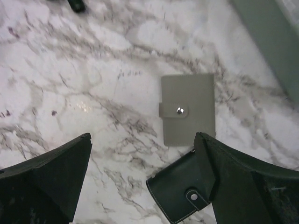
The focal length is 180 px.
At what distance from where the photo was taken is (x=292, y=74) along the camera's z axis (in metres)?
0.230

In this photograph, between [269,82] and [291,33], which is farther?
[269,82]

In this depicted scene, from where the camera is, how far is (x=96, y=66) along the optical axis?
28.8cm

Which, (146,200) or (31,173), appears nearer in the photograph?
(31,173)

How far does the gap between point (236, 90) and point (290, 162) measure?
0.462ft

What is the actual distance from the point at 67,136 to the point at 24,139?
74mm

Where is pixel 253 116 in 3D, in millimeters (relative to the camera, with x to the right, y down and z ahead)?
(158, 5, 279)

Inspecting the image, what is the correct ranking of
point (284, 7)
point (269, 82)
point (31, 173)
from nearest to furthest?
point (31, 173)
point (284, 7)
point (269, 82)

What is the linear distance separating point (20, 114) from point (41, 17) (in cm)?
16.1

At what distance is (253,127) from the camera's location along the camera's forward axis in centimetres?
27.9

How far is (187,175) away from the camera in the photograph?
10.48 inches

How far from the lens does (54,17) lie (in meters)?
0.289

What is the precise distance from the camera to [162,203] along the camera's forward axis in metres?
0.268

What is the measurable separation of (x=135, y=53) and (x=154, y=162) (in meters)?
0.173

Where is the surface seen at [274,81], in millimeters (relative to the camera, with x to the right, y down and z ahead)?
(187, -49, 275)

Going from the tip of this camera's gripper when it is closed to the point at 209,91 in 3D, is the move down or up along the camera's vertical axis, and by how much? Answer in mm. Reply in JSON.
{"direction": "up", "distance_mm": 52}

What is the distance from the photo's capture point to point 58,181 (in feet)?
0.321

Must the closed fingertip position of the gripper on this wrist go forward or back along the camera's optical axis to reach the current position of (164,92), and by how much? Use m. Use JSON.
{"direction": "forward", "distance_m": 0.119}

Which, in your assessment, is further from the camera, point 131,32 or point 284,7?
point 131,32

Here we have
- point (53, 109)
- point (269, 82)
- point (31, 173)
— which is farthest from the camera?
point (53, 109)

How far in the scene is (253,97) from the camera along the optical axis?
27.7 cm

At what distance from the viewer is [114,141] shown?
292mm

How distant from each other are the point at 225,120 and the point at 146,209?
189mm

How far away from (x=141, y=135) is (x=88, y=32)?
184 millimetres

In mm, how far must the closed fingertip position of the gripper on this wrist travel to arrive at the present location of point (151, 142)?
142

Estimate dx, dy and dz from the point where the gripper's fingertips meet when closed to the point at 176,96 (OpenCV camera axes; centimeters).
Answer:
(4.3, -4.4, 11.8)

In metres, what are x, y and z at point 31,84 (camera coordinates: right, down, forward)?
(-0.196, -0.047, 0.296)
